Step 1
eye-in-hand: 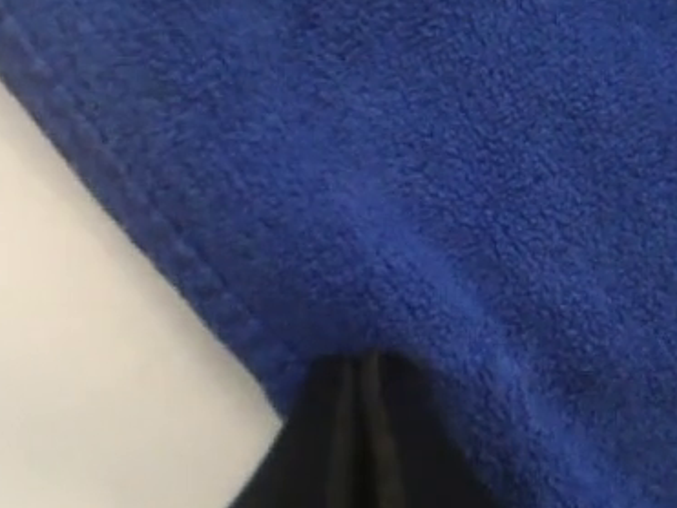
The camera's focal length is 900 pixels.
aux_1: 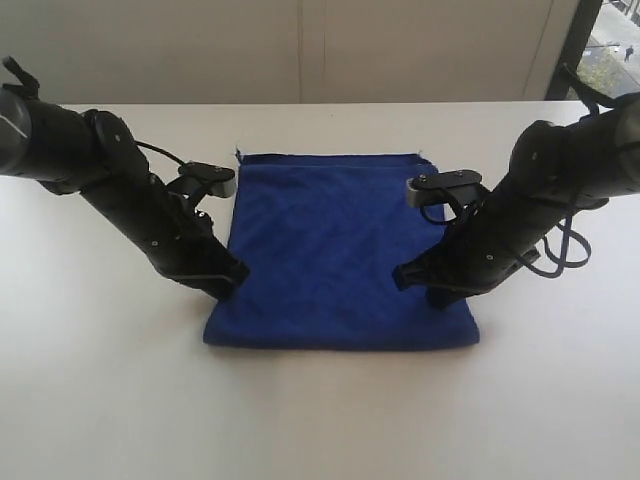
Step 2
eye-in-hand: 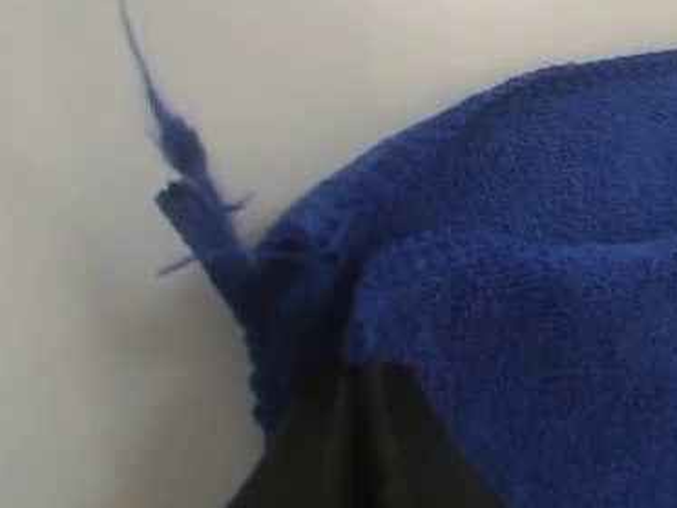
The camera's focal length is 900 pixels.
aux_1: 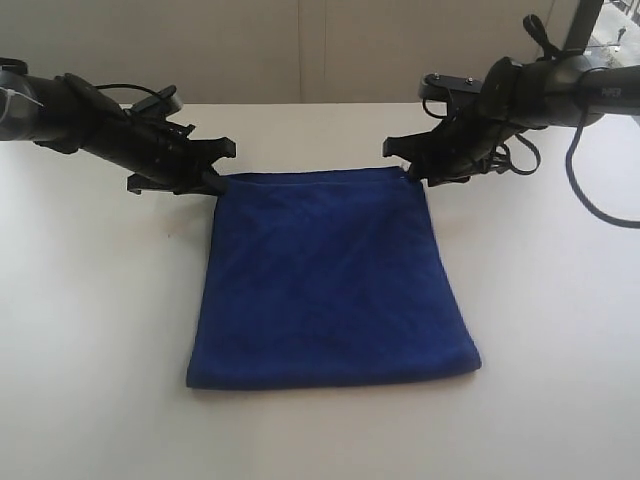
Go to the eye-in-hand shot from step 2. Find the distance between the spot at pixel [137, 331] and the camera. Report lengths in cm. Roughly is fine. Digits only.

15

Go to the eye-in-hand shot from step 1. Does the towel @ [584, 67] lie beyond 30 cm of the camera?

No.

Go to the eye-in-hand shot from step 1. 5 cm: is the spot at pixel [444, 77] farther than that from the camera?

Yes.

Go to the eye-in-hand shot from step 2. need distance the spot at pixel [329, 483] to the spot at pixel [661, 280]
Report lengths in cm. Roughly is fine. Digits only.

11

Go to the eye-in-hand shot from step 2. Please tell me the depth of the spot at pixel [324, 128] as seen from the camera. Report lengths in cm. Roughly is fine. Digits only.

17

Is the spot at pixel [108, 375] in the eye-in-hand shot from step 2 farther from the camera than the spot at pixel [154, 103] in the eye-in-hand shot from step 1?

Yes.

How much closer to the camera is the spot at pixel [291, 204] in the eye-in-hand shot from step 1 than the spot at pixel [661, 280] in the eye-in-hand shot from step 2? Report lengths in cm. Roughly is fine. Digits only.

6

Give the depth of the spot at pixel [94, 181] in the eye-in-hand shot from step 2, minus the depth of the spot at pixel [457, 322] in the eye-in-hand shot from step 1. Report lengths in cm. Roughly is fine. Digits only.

3

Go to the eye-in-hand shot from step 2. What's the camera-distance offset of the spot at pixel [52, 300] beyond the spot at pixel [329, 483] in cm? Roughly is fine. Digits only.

6

